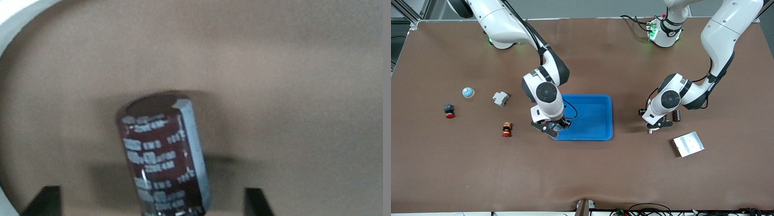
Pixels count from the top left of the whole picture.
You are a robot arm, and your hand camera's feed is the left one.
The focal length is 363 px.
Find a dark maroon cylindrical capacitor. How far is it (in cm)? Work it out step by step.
Location: (164, 160)
Endpoints: (130, 169), (201, 153)
Size in the image = √((201 - 130)² + (169 - 153)²) = 73 px
Real size ≈ 2.9 cm
Distance = focal length · real size / size in the image = 363 · 2.9 / 73 = 14.4 cm
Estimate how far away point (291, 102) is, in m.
0.147
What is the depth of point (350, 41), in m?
0.137
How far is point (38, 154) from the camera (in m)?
0.168
